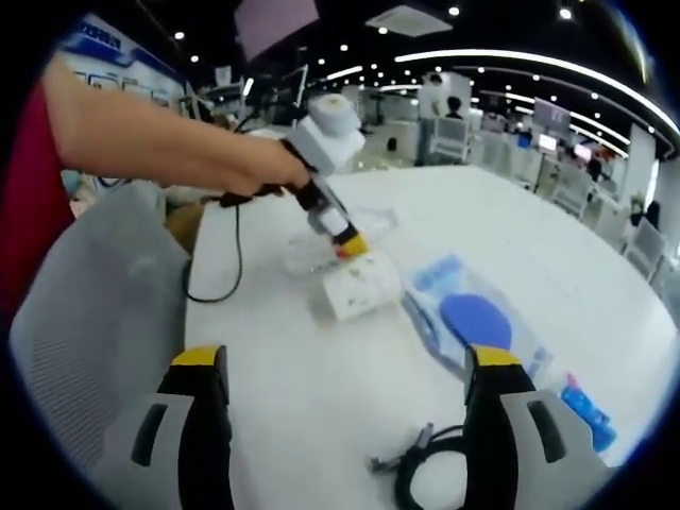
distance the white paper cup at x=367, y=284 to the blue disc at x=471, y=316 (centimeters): 13.6
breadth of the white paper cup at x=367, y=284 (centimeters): 5.7
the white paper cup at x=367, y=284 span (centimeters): 8.1
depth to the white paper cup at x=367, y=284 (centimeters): 23.8
